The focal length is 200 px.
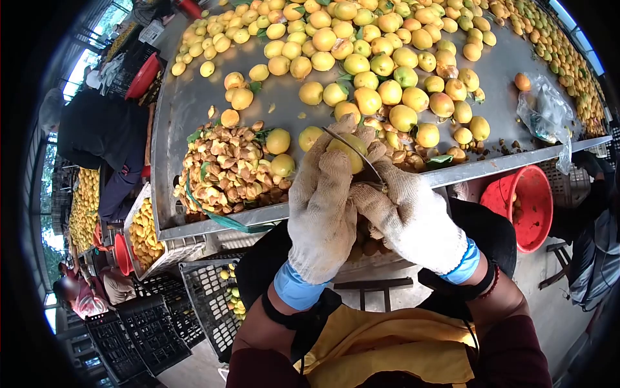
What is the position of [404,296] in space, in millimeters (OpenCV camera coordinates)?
(323, 414, 724)

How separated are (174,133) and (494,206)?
112.5 cm

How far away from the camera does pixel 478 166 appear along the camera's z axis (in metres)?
0.264

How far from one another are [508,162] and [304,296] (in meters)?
0.405

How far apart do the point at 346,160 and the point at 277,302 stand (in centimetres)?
18.7

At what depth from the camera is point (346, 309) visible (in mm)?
384

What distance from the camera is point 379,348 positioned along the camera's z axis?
10.69 inches

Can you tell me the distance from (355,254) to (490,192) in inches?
23.68

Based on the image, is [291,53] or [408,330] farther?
[291,53]

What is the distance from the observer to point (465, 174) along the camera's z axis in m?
0.267

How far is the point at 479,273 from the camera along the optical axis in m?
0.169

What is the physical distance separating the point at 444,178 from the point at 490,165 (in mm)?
107

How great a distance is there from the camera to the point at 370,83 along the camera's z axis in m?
0.323

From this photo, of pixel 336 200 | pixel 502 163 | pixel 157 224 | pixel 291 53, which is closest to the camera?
pixel 336 200

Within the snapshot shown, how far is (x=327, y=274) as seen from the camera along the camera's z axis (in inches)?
7.75

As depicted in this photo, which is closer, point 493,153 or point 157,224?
point 493,153

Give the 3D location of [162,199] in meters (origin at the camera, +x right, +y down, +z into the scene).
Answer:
(-0.482, 0.003, 0.431)

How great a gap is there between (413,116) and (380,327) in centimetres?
38.4

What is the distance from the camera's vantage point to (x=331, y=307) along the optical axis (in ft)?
0.897

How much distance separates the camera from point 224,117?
38.5 cm

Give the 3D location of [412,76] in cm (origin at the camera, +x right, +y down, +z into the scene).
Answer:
(16.2, -23.2, 30.2)

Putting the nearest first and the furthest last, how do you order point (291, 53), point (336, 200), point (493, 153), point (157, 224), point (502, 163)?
point (336, 200)
point (502, 163)
point (493, 153)
point (291, 53)
point (157, 224)

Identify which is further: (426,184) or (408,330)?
(408,330)
